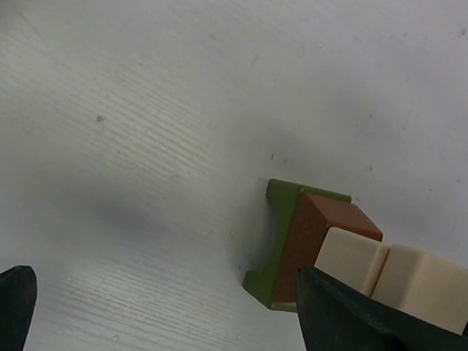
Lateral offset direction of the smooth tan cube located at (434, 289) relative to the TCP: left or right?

Right

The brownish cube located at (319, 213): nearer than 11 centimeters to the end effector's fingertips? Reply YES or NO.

YES

